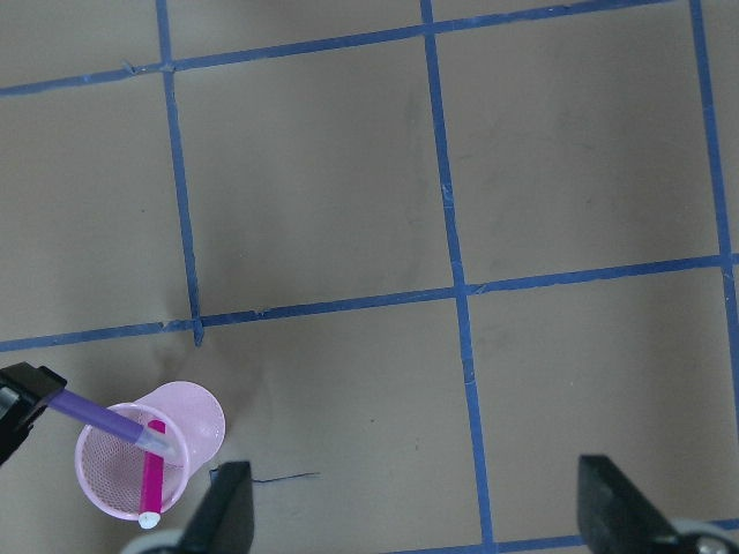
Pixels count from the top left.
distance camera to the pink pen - 41.8 centimeters
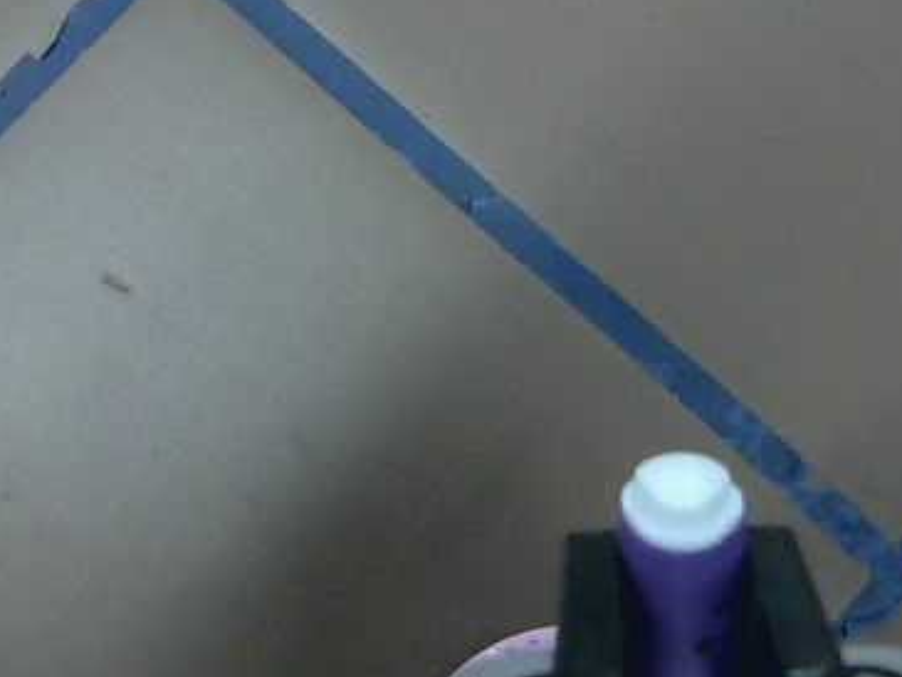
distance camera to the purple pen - 15.0 centimeters
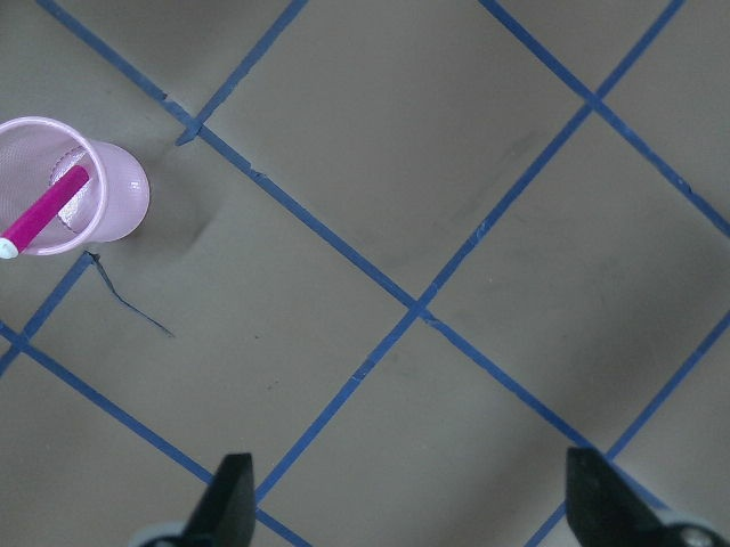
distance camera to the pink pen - 34.4 centimeters
